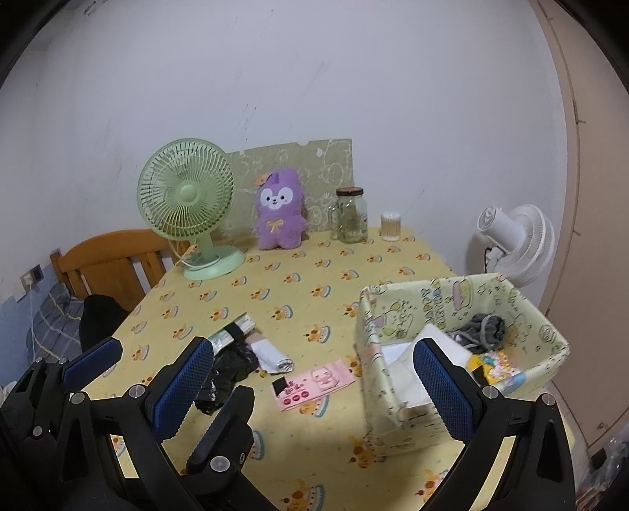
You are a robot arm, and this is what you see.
For which would a laser rangefinder at the camera measure a shorter light flight time: the purple plush rabbit or the pink wipes pack?
The pink wipes pack.
If someone said the pink wipes pack is nearer the camera than the purple plush rabbit, would they be right or wrong?
Right.
Cropping away the upper part of the picture bit by bit, which of the pink wipes pack or the purple plush rabbit is the last to remain?
The pink wipes pack.
Would a positive result for the width of the purple plush rabbit minus the width of the pink wipes pack indicate a calculation mistake?
No.
